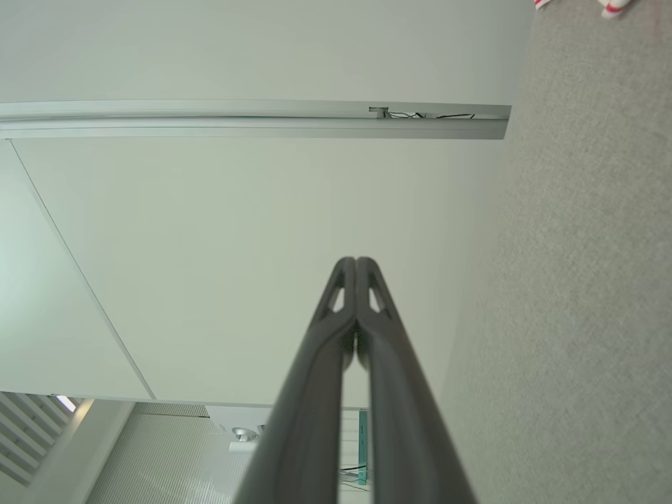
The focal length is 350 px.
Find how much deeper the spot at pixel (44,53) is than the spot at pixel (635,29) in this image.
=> 453mm behind.
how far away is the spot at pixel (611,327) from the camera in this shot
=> Looks like 173mm.
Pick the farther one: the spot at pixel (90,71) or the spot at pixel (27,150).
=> The spot at pixel (27,150) sits farther back.
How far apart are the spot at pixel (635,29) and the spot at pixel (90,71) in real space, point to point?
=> They're about 778mm apart.
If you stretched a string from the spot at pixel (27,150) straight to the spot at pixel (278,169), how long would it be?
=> roughly 518mm
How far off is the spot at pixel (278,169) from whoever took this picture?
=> That's 708mm.
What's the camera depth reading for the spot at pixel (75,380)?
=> About 1227mm.
